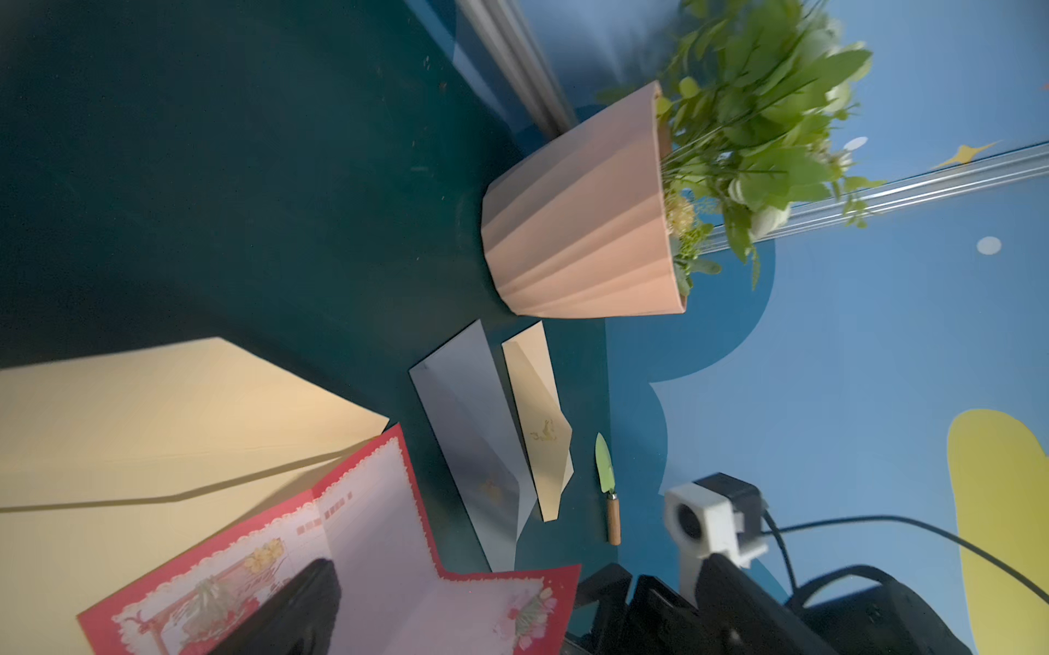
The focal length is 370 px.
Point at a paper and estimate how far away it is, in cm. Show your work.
Pixel: (453, 378)
Edges: (444, 344), (515, 556)
Span in the image = √((515 - 444)² + (556 - 344)²) = 224 px
True span ≈ 20.0 cm
Distance = focal length × true span / span in the image = 370 × 20.0 / 224 = 33.0 cm
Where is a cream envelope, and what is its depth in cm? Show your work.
Pixel: (544, 426)
Edges: (521, 426), (563, 416)
Span in the image = √((563 - 521)² + (426 - 416)²) = 43 px
True span ≈ 5.0 cm
Distance = focal length × true span / span in the image = 370 × 5.0 / 43 = 43.0 cm
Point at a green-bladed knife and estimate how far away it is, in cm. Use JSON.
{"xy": [602, 458], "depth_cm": 65.1}
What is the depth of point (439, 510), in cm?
30.1
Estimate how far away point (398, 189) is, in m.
0.288
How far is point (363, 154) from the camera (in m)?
0.262
